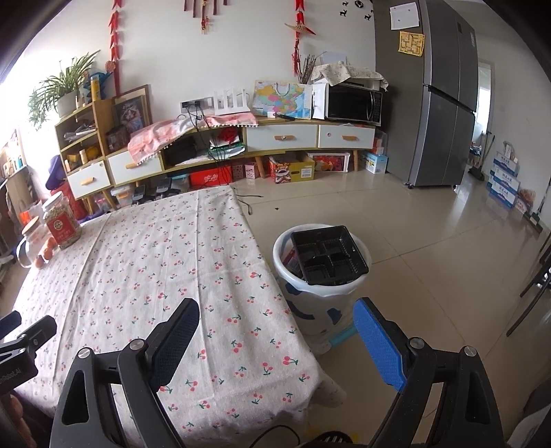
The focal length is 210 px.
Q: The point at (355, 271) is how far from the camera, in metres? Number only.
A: 0.364
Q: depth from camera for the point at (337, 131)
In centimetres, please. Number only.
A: 129.0
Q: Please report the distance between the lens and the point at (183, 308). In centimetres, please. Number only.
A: 9.3
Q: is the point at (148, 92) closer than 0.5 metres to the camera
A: Nope.
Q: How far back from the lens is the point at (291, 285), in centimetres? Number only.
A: 34.7
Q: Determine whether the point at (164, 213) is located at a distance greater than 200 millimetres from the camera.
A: Yep.
